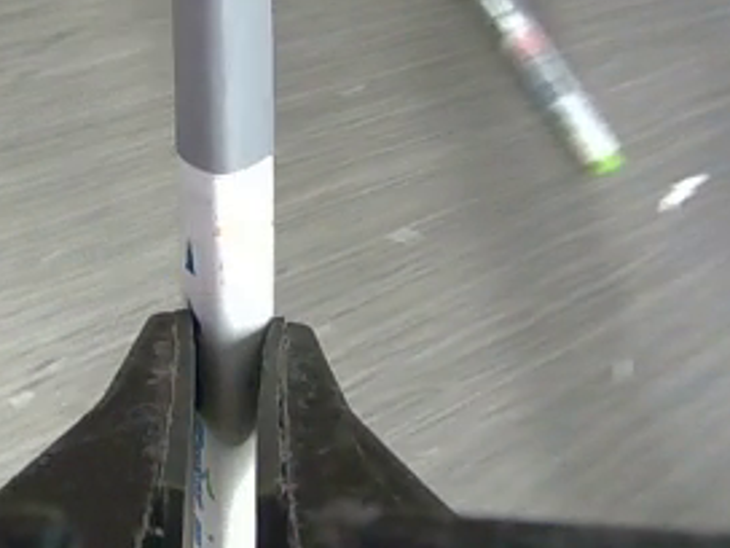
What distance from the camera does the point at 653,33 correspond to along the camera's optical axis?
465 millimetres

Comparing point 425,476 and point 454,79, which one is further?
point 454,79

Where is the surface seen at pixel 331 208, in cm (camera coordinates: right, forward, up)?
(-1.1, 32.9, 2.1)

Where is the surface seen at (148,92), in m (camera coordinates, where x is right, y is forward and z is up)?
(-0.060, 0.286, 0.050)

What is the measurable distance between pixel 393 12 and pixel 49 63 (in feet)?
0.44

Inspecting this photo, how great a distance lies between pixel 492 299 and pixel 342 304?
0.232 feet

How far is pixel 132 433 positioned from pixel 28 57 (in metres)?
0.19

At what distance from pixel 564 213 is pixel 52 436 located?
224mm

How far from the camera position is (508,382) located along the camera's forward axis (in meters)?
0.38

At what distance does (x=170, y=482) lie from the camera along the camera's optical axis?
0.09 metres

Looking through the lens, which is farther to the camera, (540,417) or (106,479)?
(540,417)

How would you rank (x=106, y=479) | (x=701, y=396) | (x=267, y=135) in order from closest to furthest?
(x=106, y=479) < (x=267, y=135) < (x=701, y=396)

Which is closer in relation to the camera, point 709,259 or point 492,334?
point 492,334

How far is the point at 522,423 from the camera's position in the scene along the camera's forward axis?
0.38 m

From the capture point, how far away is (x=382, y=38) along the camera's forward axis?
35.1cm

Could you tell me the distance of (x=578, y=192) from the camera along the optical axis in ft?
1.37

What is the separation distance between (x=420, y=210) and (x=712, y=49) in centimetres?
21.4

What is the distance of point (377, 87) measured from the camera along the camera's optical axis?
1.139 feet

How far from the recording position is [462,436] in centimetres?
36.0

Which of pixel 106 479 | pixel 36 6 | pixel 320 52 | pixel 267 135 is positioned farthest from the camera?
pixel 320 52

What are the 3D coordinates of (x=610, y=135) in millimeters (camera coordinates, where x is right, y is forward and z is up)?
(98, 435, 56)

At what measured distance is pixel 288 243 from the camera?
31.6cm

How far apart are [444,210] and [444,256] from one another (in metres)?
0.02
